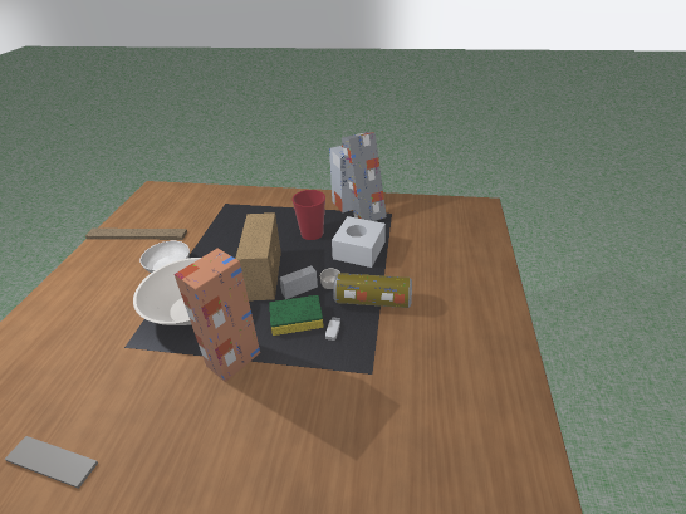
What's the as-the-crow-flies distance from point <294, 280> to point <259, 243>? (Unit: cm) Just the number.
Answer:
9.1
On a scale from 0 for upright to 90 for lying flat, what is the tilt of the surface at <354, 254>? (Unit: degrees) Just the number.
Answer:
0
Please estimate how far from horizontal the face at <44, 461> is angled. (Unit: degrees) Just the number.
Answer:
0
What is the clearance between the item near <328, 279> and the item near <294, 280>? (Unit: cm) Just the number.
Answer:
0.7
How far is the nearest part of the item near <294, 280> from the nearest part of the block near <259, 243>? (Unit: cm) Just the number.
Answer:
1.2
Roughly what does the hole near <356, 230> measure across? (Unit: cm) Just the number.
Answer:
4.2
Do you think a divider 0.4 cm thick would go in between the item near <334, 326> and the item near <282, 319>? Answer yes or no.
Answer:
yes
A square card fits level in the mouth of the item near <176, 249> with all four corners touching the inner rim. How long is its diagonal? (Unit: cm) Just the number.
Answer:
8.9
